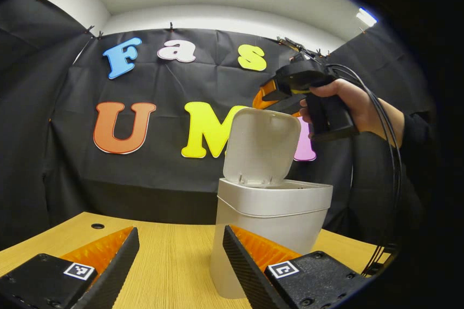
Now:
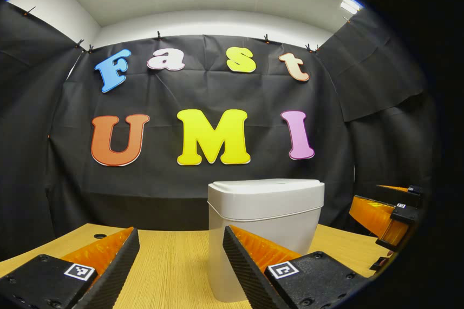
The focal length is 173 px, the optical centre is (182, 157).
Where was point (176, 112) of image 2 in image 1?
[183, 104]
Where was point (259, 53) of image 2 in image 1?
[270, 53]
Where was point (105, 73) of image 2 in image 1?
[114, 59]
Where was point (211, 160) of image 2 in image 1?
[215, 154]
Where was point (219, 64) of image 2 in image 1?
[230, 60]
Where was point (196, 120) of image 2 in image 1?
[204, 113]
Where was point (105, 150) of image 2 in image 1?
[108, 136]
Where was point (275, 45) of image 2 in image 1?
[287, 47]
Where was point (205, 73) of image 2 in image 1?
[215, 67]
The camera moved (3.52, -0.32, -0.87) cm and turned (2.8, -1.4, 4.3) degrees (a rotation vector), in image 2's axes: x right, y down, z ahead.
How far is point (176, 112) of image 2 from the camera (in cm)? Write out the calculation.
In image 1: (183, 104)
Lens distortion: too large to triangulate
Depth by eye ≈ 78.4 cm
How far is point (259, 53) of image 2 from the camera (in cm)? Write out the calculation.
In image 1: (270, 53)
Lens distortion: too large to triangulate
Depth by eye ≈ 82.7 cm
